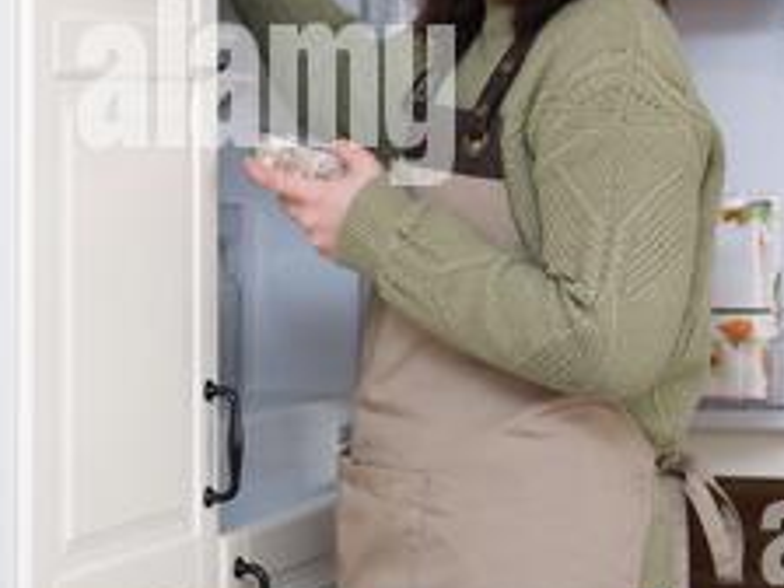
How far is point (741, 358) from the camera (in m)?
2.324
